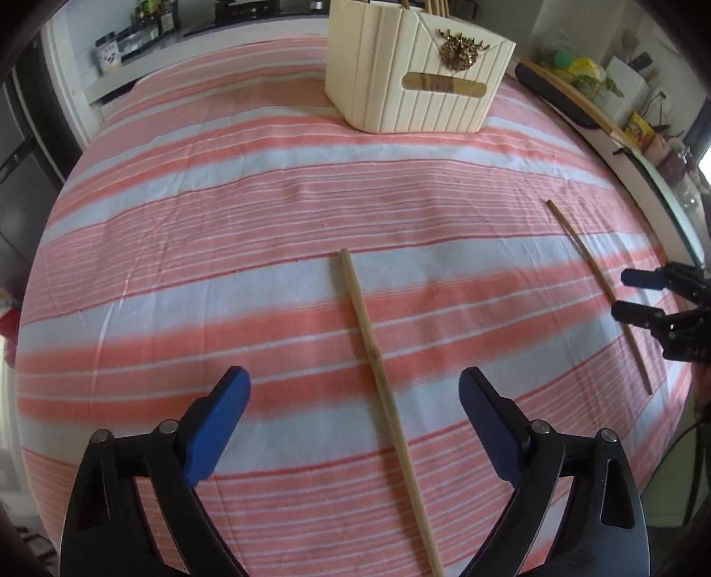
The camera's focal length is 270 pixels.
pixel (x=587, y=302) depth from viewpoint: 0.169 m.
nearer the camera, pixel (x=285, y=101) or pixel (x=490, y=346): Pixel (x=490, y=346).
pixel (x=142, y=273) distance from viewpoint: 0.140 m.
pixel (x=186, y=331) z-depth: 0.130 m.
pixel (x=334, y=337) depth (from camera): 0.139 m.
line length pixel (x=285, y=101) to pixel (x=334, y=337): 0.254 m.
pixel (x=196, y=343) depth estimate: 0.128 m.
